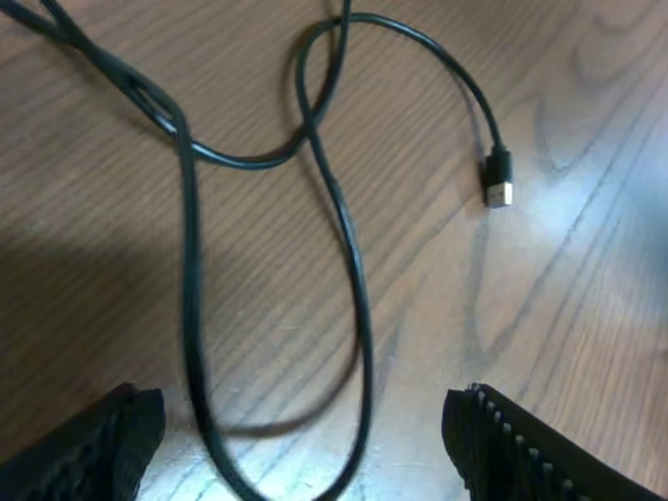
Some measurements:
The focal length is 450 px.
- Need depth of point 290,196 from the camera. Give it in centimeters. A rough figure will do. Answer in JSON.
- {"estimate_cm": 20}
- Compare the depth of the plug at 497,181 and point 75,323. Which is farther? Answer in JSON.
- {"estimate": "plug at 497,181"}
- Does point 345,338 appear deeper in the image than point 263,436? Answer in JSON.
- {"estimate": true}
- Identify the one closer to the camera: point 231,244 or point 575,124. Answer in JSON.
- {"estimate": "point 231,244"}
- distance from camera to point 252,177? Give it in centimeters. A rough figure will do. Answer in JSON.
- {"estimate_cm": 19}
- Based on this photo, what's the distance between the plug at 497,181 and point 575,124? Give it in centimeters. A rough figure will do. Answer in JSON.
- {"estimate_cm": 12}
